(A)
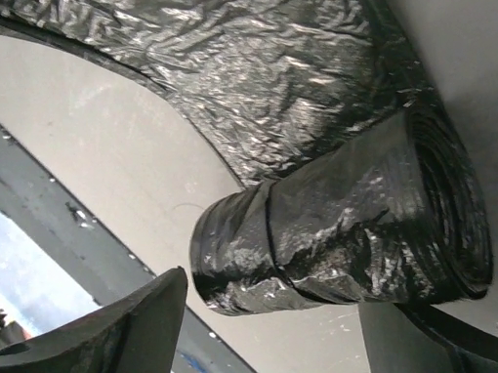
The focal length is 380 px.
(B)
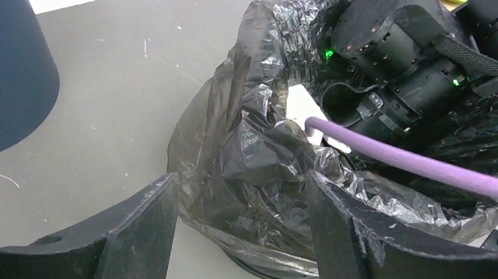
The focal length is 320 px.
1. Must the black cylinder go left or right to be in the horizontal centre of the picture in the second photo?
Right.
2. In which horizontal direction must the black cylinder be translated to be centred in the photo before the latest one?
Left.
